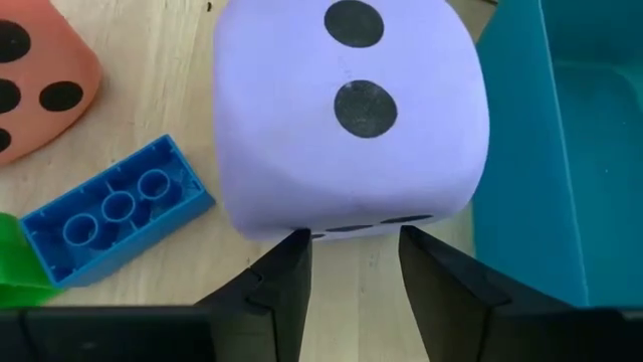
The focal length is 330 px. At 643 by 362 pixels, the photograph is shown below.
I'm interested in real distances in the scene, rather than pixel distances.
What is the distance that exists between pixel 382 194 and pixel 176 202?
0.314 feet

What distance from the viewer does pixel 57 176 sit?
0.15 m

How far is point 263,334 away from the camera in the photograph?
2.05 inches

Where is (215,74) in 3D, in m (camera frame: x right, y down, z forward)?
(-0.028, -0.029, 0.086)

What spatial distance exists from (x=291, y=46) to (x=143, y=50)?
0.13m

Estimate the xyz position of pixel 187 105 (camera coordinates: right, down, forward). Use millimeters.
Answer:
(-71, -41, 168)

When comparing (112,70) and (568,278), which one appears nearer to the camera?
(568,278)

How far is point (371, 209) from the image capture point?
80mm

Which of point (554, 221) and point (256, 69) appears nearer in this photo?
point (256, 69)

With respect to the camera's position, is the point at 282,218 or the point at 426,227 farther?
the point at 426,227

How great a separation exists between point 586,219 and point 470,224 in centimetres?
6.4

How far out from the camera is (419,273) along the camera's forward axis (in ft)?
0.28

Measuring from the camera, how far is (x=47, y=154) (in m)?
0.15

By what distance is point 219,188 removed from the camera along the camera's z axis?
156 millimetres

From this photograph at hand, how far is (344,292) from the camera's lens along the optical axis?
0.481 ft

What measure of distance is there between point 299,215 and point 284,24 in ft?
0.17

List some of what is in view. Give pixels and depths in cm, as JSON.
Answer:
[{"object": "blue brick", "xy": [115, 217], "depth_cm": 12.9}]

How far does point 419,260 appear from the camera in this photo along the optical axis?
3.39 inches
